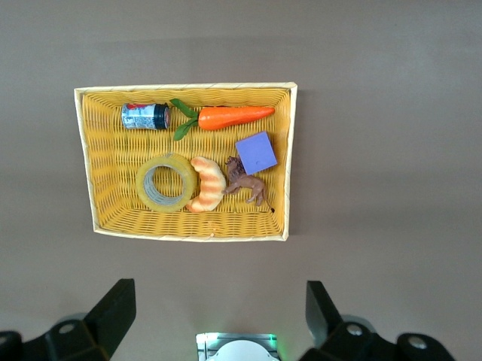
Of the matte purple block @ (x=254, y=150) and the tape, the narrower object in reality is the matte purple block.
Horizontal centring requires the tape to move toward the right.
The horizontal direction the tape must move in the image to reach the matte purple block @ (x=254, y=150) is right.
